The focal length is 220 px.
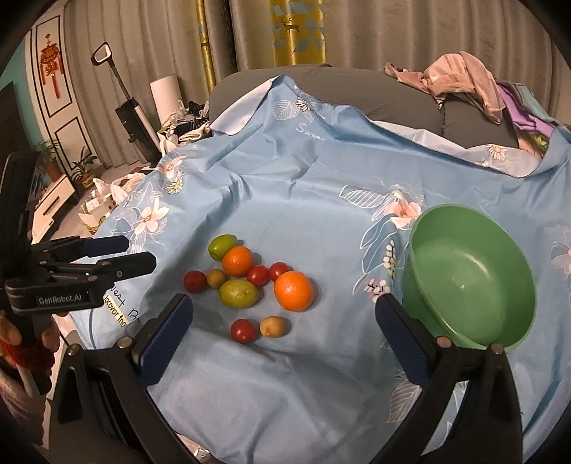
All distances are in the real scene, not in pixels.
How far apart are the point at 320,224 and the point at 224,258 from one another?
156 mm

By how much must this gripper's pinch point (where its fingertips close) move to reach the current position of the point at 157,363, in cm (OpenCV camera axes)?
(-5.2, 1.4, -6.6)

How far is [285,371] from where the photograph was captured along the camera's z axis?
0.169 m

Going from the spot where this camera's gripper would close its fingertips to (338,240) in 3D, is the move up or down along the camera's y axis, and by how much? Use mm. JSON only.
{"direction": "up", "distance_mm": 26}

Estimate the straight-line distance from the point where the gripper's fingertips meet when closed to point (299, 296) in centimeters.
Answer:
9.8

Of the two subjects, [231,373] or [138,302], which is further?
[138,302]

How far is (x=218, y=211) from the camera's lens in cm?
34.9

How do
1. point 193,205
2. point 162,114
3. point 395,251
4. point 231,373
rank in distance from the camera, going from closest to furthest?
1. point 231,373
2. point 395,251
3. point 193,205
4. point 162,114

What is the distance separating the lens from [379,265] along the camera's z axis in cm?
24.2

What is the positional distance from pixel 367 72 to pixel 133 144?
190.9cm

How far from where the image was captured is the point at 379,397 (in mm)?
140

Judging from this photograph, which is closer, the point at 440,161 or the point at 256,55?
the point at 440,161

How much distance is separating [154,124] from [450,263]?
5.821 ft

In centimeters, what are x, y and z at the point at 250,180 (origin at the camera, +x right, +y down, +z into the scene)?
(-6.7, -9.9, 39.7)

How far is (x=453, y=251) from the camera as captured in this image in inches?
10.09

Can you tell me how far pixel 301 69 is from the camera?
536mm

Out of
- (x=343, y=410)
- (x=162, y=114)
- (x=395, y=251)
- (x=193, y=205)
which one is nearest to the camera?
(x=343, y=410)

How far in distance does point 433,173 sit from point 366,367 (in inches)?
17.54

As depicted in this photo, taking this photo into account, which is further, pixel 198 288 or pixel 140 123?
pixel 140 123

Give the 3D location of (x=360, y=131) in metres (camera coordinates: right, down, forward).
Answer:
(0.197, -0.272, 0.512)

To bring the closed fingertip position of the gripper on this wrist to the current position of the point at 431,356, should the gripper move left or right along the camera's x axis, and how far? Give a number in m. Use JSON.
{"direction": "right", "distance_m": 0.052}

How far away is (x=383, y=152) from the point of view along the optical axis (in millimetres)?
498

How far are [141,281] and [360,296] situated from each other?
1.028 feet

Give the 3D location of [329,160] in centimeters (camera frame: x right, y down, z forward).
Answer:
(9.5, -16.3, 46.5)

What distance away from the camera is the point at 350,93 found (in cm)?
49.0

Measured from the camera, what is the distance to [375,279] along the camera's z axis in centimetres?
23.3

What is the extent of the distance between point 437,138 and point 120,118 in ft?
5.257
